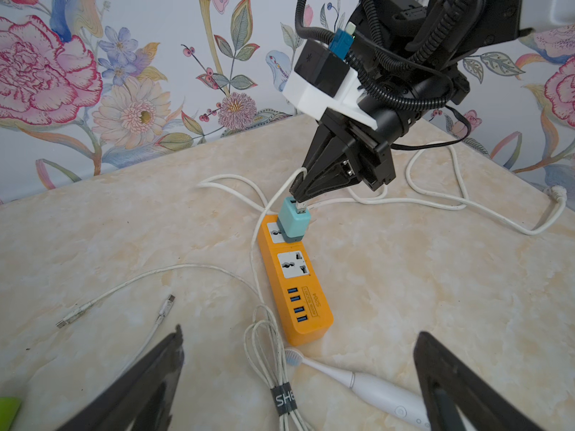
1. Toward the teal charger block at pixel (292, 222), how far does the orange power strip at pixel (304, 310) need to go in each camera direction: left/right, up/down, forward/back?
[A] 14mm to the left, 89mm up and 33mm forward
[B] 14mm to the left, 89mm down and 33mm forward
[A] 14mm to the left, 89mm up and 33mm forward
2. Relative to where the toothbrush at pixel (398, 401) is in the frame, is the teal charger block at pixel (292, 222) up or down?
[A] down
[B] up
[B] up
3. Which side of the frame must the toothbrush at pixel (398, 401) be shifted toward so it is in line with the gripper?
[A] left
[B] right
[A] left
